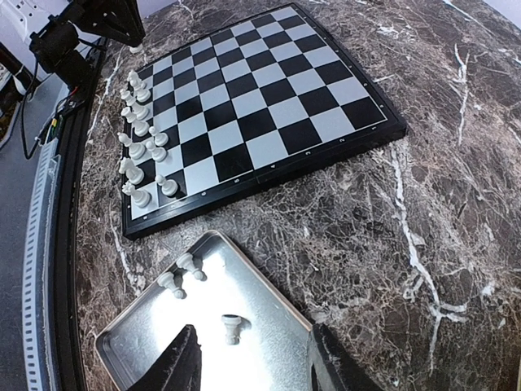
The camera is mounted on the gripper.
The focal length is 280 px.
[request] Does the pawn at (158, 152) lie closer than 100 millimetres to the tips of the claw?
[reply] No
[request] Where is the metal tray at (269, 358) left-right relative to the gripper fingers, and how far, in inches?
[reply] Maybe 0.4 inches right.
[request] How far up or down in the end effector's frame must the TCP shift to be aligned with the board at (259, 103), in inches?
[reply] It's 2.1 inches up in the gripper's frame.
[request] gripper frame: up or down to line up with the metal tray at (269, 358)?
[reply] It's down.
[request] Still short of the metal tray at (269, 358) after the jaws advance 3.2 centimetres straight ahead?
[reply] Yes
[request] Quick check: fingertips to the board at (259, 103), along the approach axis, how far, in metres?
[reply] Estimated 0.222 metres.
